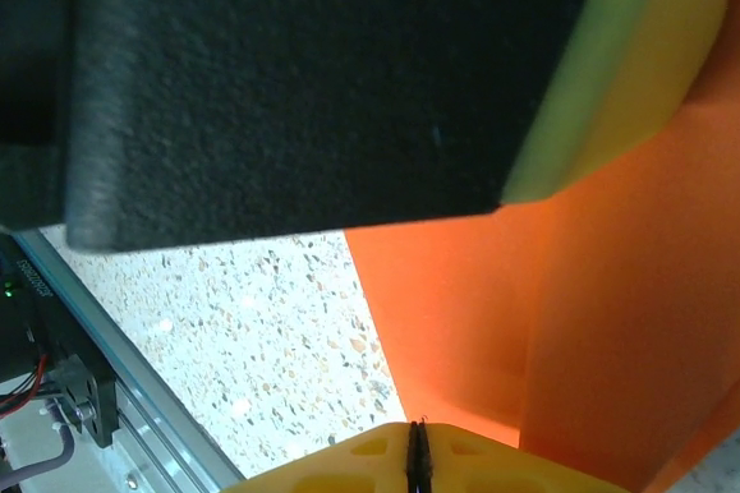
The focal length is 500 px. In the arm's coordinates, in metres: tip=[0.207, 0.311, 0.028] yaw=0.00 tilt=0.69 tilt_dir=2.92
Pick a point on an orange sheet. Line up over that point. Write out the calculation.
Orange sheet: pixel (583, 325)
Going straight down, the gripper lands at: (478, 396)
Error right in the image ≈ 0.024 m
Error up in the image ≈ 0.026 m
Image right, in the arm's axes = (cos(yaw), sin(yaw)) = (cos(0.00), sin(0.00)) = (1.000, 0.000)
Image up, in the arm's axes = (-sin(yaw), cos(yaw)) = (0.000, 1.000)
Move = error right × image right + error up × image up = 0.024 × (1.000, 0.000) + 0.026 × (0.000, 1.000) = (0.024, 0.026) m
Goal = tip + move = (0.207, 0.311) + (0.024, 0.026) = (0.231, 0.337) m
Distance to move = √(0.024² + 0.026²) = 0.035 m
Lined up before moving (within 0.02 m)? 0.035 ≥ 0.02, so no
